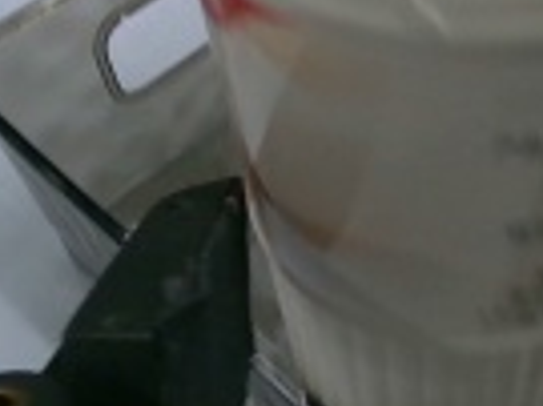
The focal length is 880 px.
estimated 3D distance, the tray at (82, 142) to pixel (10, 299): 0.051 meters
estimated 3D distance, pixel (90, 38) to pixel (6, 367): 0.091 meters
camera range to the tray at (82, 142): 0.240 meters
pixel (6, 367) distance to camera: 0.244 meters
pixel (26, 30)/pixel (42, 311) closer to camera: pixel (26, 30)
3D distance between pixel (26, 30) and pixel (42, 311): 0.082 meters
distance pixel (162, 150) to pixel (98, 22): 0.050 meters
